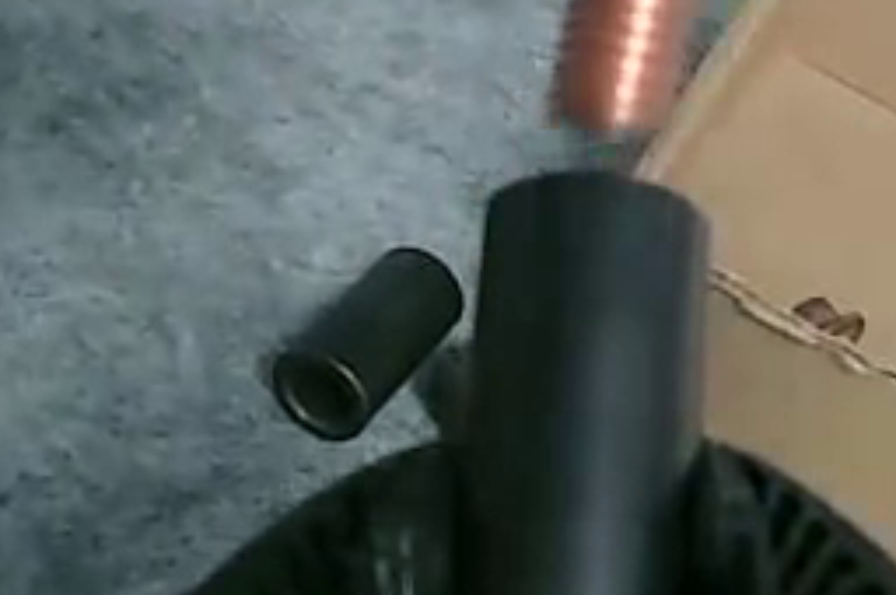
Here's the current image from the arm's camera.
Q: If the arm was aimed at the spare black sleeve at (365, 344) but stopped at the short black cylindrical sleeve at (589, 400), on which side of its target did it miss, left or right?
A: right
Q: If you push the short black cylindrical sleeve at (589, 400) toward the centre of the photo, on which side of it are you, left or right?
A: right
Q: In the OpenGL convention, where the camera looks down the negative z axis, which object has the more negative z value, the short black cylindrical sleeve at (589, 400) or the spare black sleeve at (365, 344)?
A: the spare black sleeve
